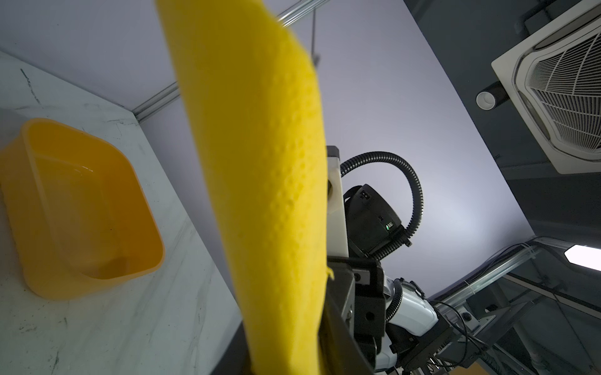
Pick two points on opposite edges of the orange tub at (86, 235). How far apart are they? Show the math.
Real span: about 24.1 cm
Edges: (48, 119), (102, 288)
Span in the image = sqrt((102 - 48)^2 + (288 - 119)^2) = 177 px
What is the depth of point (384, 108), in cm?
71.0
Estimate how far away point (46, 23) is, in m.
0.391
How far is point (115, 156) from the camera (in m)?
0.403
